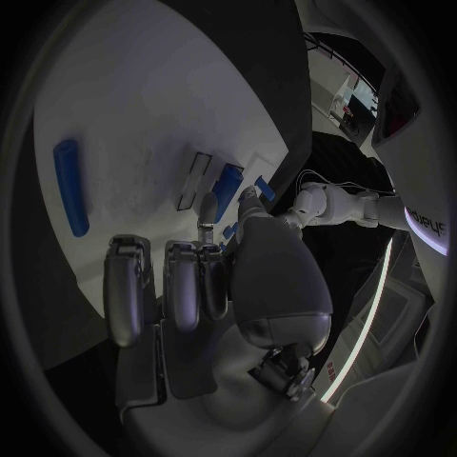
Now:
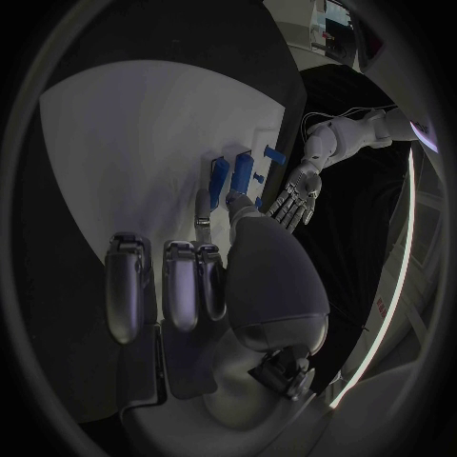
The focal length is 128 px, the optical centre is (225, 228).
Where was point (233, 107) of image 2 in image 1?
[240, 114]
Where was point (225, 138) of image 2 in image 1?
[221, 140]
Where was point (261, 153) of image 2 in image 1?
[252, 179]
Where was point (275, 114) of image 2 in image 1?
[278, 151]
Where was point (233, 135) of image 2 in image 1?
[231, 143]
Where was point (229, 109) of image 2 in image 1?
[236, 114]
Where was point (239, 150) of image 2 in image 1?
[231, 161]
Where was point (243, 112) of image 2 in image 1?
[248, 127]
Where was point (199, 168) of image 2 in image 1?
[182, 155]
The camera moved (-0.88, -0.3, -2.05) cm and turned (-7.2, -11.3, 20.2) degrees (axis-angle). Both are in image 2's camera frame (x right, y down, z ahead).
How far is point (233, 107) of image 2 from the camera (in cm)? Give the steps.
In image 1: (240, 114)
Lens distortion: too large to triangulate
Estimated depth: about 11.8 cm
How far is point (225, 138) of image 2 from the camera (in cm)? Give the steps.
In image 1: (221, 140)
Lens distortion: too large to triangulate
Estimated depth: about 13.3 cm
